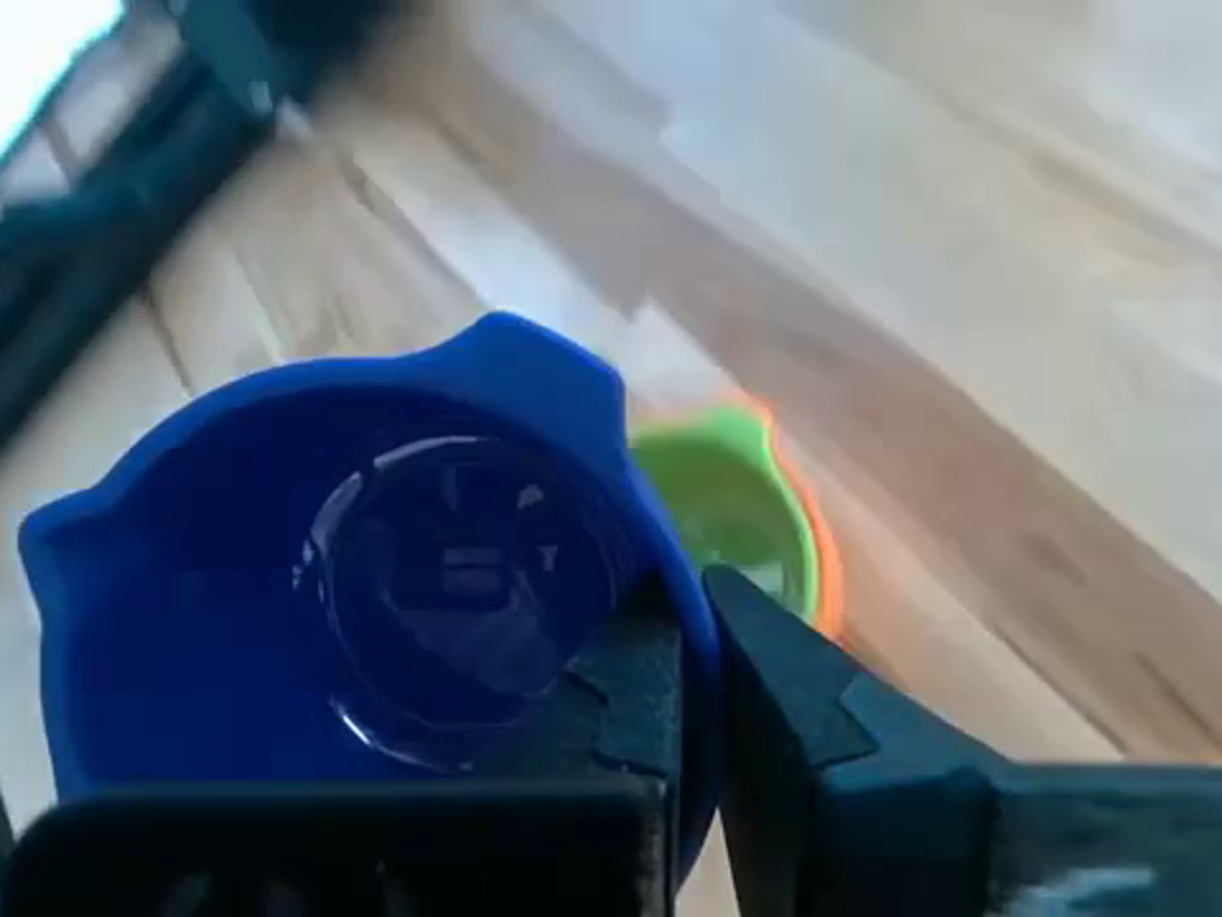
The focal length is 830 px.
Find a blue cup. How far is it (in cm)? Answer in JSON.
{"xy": [334, 574], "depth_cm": 12.7}
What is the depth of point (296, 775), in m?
0.116
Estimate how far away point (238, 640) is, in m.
0.116
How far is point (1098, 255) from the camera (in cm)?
23.4
